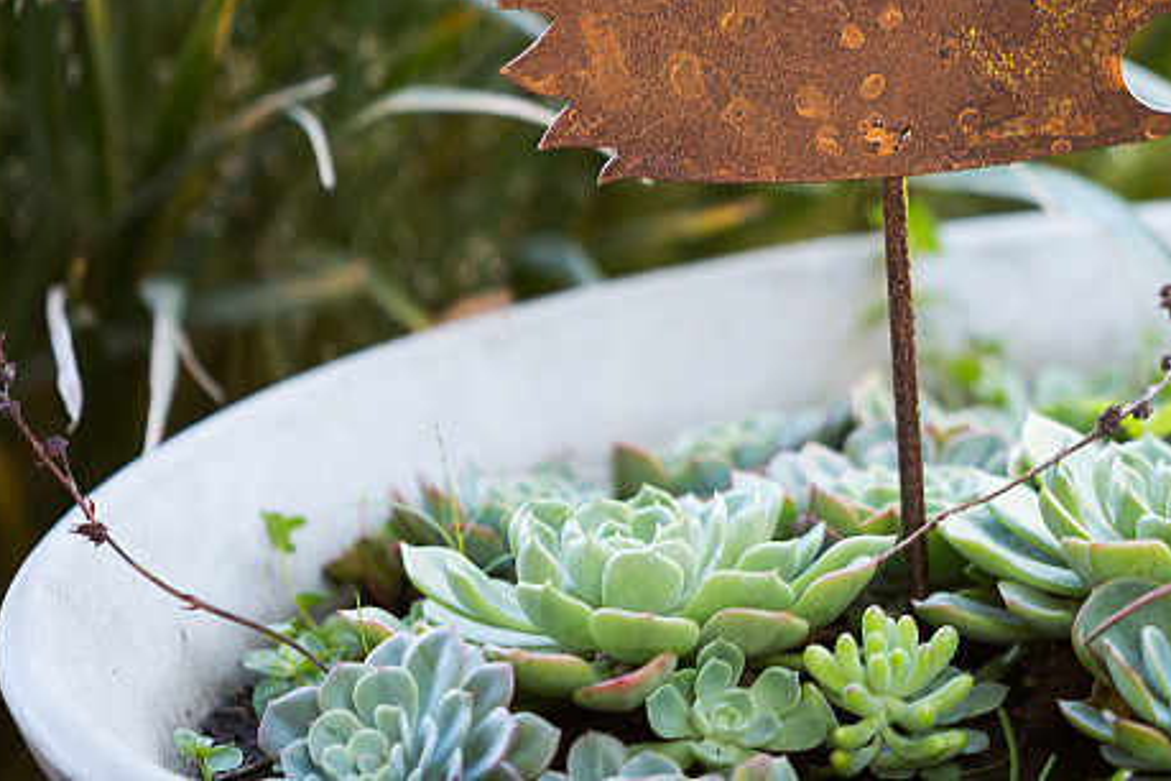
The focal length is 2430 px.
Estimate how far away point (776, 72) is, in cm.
45.9
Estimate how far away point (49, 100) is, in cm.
61.8
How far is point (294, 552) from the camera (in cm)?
49.8
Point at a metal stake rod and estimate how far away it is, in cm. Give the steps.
Location: (904, 376)
Endpoints: (894, 177), (914, 601)
Apparent size = √((914 - 894)² + (601 - 177)²) = 424 px
True size ≈ 8.1 cm
Depth = focal length · true size / apparent size = 2430 · 8.1 / 424 = 46.4 cm
